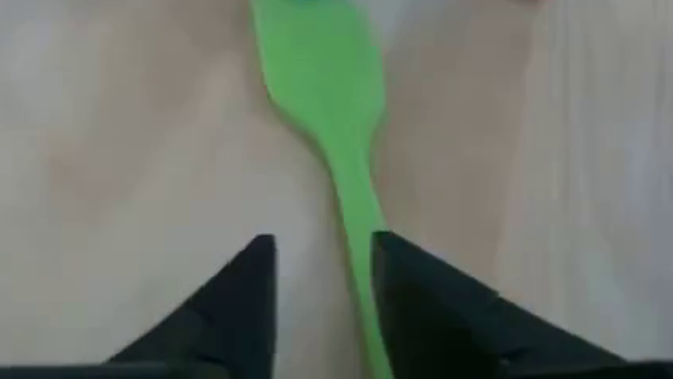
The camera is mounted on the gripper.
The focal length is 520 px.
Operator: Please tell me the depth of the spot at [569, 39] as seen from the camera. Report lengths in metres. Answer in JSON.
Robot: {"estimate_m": 0.211}
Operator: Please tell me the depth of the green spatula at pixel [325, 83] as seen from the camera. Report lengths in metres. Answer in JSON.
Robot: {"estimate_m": 0.166}
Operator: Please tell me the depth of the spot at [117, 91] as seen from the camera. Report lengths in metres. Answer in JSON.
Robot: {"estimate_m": 0.150}
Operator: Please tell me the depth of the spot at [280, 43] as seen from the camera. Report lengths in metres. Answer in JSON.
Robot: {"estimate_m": 0.170}
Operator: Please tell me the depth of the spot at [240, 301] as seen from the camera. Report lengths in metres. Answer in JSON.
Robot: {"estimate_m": 0.073}
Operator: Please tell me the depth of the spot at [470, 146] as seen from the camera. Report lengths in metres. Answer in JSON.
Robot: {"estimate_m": 0.172}
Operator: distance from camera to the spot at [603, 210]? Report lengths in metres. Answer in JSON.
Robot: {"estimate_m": 0.172}
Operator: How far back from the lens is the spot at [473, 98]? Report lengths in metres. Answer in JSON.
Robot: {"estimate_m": 0.183}
